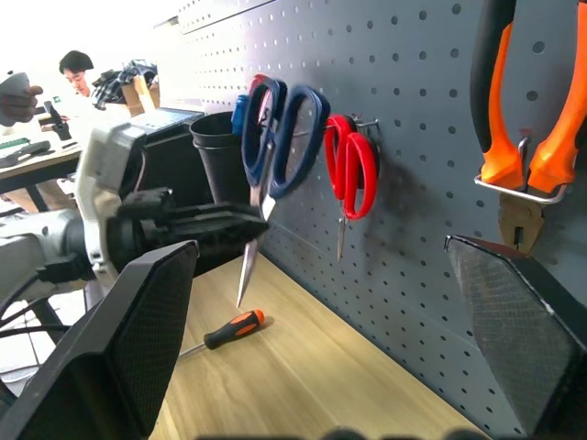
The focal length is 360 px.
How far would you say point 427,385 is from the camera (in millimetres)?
380

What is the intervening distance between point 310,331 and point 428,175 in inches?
11.23

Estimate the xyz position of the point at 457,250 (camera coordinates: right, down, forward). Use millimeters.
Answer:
(47, 9, 101)

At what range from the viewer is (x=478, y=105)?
0.580 feet

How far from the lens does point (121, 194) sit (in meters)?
0.24

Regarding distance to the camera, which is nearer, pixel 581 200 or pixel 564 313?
pixel 564 313

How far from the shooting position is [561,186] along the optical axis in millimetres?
176

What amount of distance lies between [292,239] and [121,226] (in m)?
0.33

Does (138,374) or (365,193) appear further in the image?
(365,193)

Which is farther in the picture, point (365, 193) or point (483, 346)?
point (365, 193)

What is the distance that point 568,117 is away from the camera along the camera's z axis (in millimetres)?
164

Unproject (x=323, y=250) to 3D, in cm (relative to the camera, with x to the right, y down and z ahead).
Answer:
(4.4, 3.9, 46.8)

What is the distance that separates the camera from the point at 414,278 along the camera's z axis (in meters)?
0.33

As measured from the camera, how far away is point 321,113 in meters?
0.21

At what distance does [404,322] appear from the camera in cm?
37.2

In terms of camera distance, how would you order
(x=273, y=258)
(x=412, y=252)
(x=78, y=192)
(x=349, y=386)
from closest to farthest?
1. (x=78, y=192)
2. (x=412, y=252)
3. (x=349, y=386)
4. (x=273, y=258)

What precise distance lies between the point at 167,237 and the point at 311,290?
0.34 m

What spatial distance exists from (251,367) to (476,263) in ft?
1.31

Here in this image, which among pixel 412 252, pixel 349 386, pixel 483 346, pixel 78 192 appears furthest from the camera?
pixel 349 386

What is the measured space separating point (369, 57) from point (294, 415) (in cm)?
34.7

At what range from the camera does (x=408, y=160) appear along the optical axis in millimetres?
280

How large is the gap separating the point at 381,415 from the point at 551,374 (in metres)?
0.34

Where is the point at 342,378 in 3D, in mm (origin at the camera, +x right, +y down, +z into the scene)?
(60, 178, 404)
